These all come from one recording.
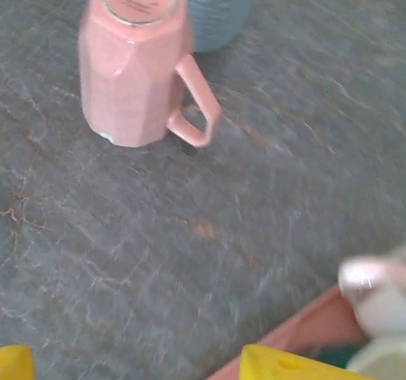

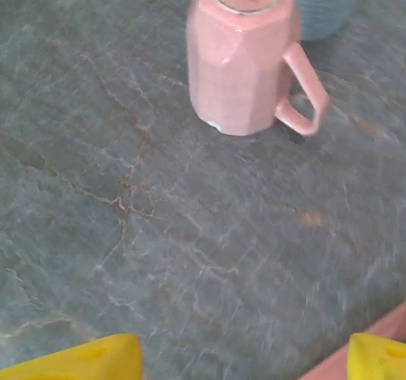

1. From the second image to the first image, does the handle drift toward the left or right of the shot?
left
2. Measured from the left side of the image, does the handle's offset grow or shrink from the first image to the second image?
grow
